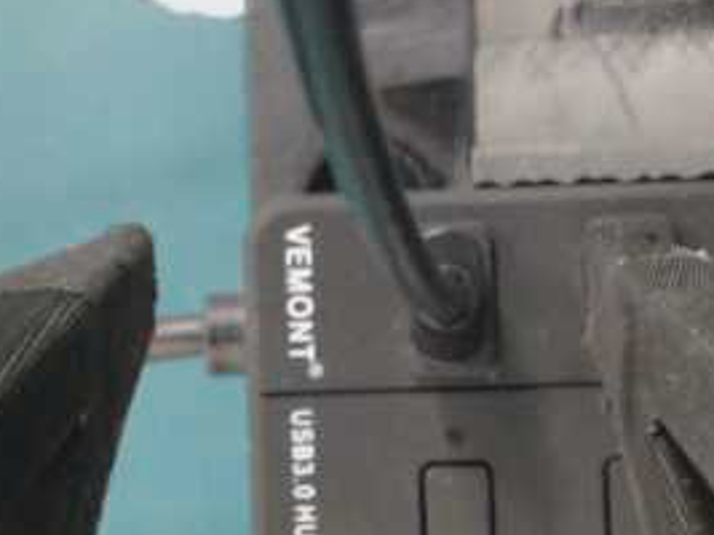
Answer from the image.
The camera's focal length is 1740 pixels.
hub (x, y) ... (394,445)
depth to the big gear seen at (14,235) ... Big gear not found
